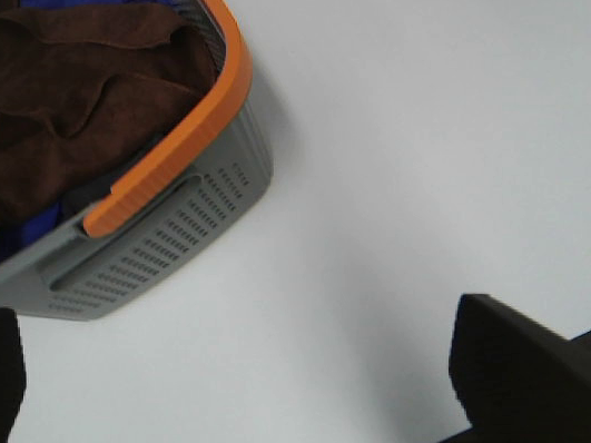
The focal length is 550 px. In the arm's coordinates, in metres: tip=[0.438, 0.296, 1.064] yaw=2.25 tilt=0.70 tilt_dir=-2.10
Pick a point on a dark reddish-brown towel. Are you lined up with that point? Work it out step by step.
Dark reddish-brown towel: pixel (68, 98)
Where the gripper would land if it went straight down: (343, 353)
Error right in the image: about -0.221 m
Error up in the image: about 0.210 m
Image right, in the arm's axes = (cos(yaw), sin(yaw)) = (cos(2.25), sin(2.25)) = (-0.628, 0.778)
Image up, in the arm's axes = (-sin(yaw), cos(yaw)) = (-0.778, -0.628)
Move = error right * image right + error up * image up = -0.221 * (-0.628, 0.778) + 0.210 * (-0.778, -0.628) = (-0.025, -0.304) m
Goal = tip + move = (0.438, 0.296) + (-0.025, -0.304) = (0.413, -0.008) m
Length of the move = sqrt((-0.025)^2 + (-0.304)^2) = 0.305 m
Lined up (within 0.02 m)? 0.305 >= 0.02, so no
